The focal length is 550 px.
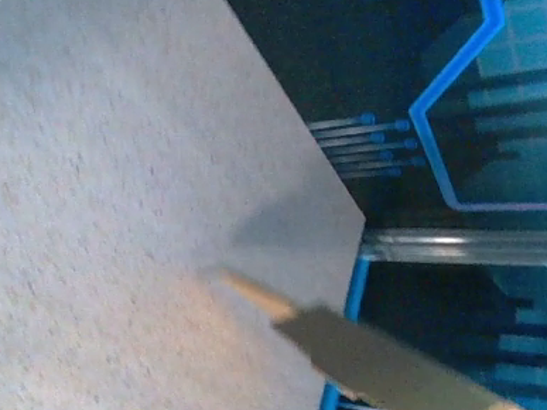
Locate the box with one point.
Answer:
(392, 371)

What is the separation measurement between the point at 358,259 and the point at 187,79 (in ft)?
1.566

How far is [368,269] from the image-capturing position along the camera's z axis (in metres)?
0.927

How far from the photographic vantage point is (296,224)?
0.711 metres

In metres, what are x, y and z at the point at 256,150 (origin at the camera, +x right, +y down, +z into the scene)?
(-0.019, -0.061, 0.639)

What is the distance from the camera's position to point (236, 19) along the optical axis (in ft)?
2.015

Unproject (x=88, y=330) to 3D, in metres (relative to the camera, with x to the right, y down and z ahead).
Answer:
(-0.147, 0.100, 0.431)

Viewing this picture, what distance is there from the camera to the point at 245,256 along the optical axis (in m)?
0.614

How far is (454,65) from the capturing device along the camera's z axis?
589 millimetres

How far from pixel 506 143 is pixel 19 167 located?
53.6cm

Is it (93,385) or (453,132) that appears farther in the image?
(453,132)

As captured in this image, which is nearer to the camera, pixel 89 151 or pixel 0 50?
pixel 0 50

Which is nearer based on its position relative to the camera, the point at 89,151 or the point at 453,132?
the point at 89,151

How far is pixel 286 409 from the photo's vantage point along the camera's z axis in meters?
0.680

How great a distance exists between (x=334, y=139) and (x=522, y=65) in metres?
0.257

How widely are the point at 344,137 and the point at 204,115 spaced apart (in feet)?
0.797

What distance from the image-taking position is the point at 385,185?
0.811m

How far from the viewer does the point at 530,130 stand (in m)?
0.634
